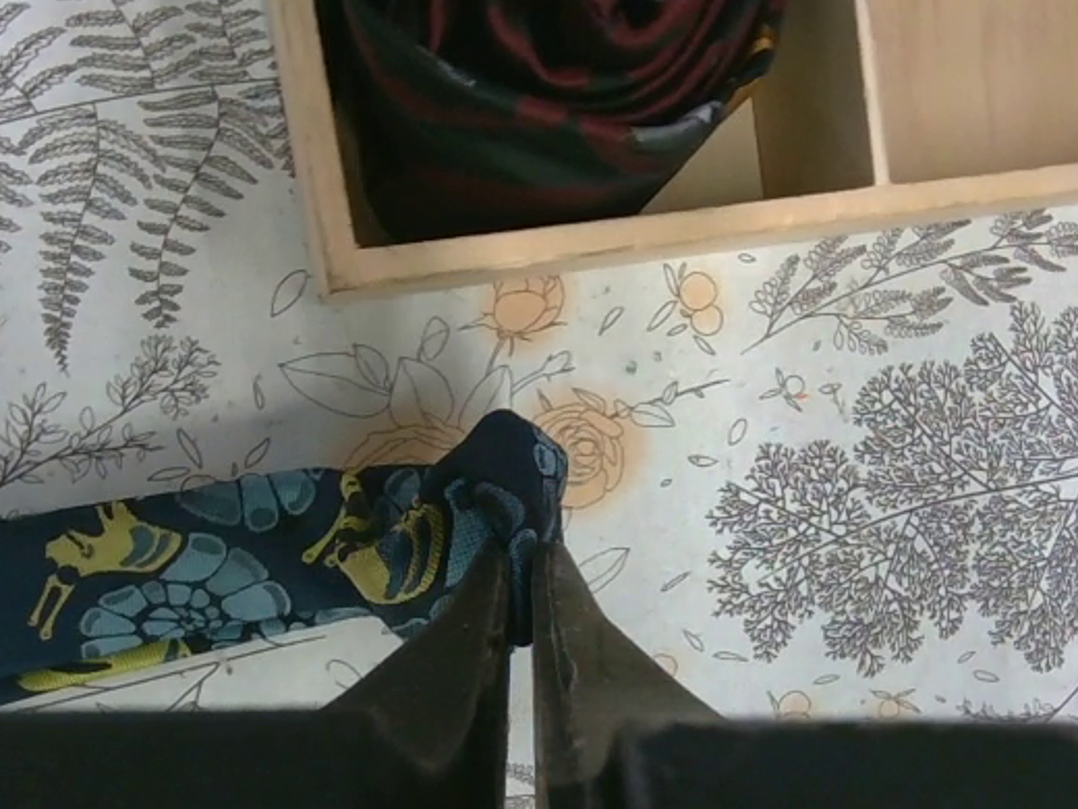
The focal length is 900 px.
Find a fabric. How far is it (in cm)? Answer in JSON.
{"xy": [544, 69], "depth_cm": 14.7}
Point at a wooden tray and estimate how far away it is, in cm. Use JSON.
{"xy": [1002, 79], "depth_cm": 23.9}
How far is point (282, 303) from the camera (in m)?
0.203
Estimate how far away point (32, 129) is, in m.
0.188
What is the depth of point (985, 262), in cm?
24.8
